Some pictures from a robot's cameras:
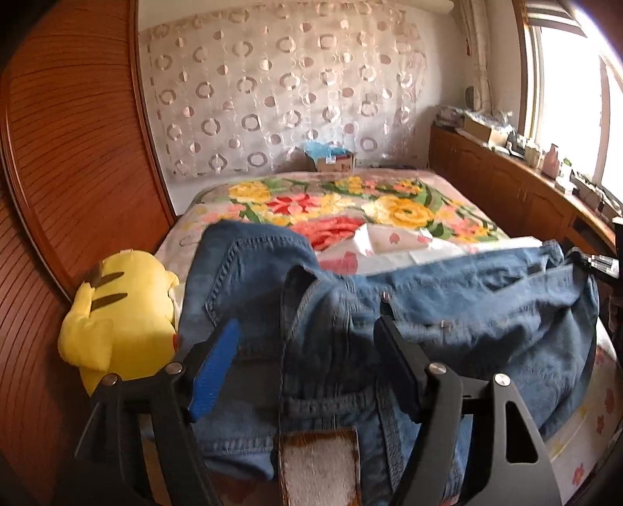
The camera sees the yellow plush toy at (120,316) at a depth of 0.33m.
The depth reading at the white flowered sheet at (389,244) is 0.65m.
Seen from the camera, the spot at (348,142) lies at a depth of 1.69m.
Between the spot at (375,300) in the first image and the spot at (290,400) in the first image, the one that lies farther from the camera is the spot at (375,300) in the first image.
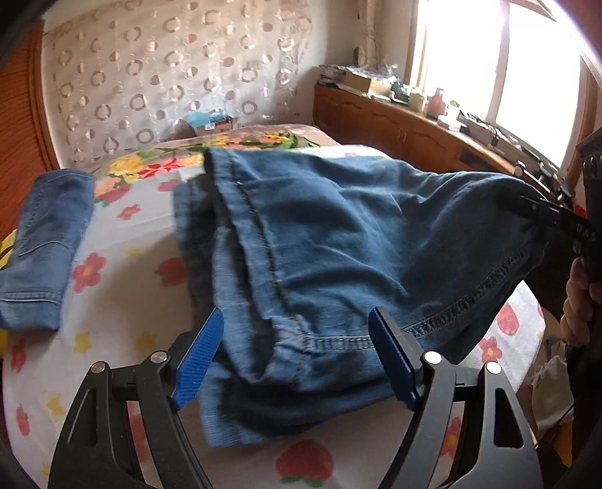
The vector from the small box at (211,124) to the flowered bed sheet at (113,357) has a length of 1.72m.
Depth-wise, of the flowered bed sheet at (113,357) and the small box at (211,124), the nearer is the flowered bed sheet.
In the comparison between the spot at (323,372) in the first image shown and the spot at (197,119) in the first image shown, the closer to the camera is the spot at (323,372) in the first image shown.
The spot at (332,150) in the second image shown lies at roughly 0.38m from the camera.
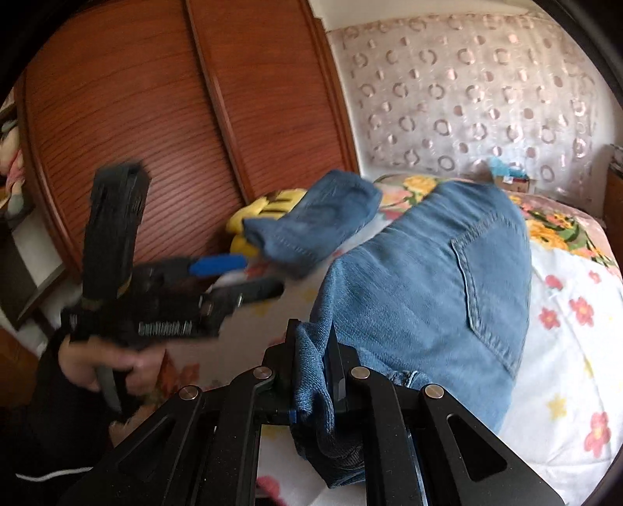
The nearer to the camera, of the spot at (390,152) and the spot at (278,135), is the spot at (278,135).
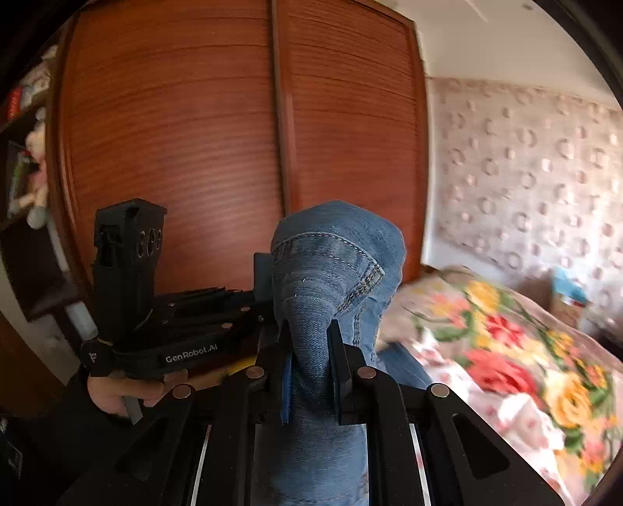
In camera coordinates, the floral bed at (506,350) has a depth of 0.69m.
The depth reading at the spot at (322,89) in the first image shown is 1.42m.
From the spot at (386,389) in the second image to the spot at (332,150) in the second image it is 0.38m.
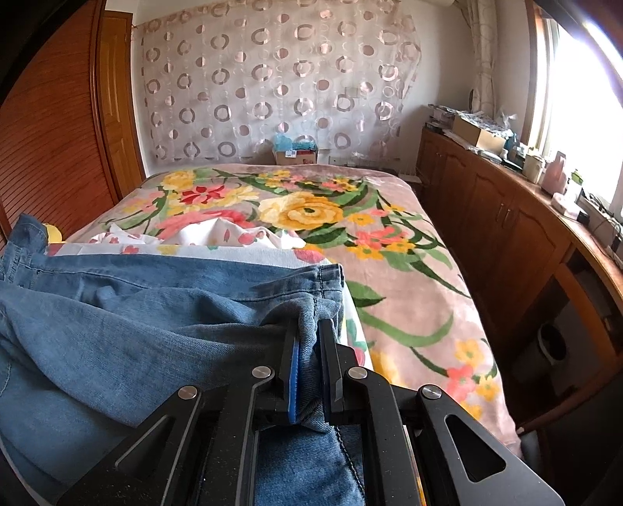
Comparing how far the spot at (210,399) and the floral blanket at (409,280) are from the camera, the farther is the floral blanket at (409,280).
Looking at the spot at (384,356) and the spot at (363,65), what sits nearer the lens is the spot at (384,356).
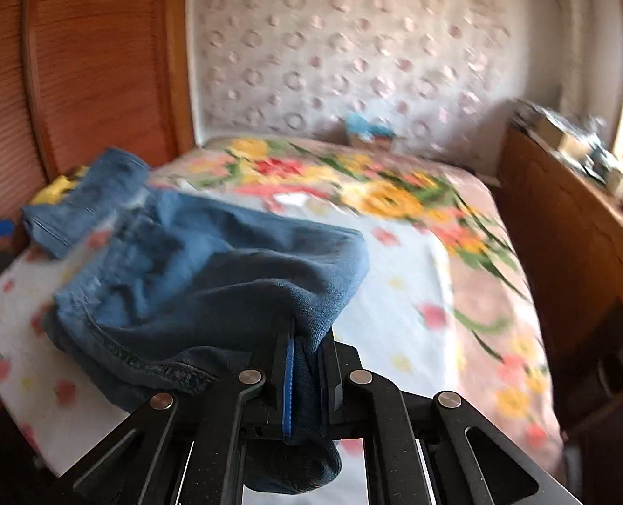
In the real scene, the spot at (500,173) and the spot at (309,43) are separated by 1.54m, point to point.
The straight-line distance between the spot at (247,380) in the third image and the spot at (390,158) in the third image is 2.23m.
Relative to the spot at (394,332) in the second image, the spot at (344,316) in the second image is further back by 0.05m.
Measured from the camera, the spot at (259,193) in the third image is 0.95m away.
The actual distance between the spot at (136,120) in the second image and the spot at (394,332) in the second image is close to 2.00m.
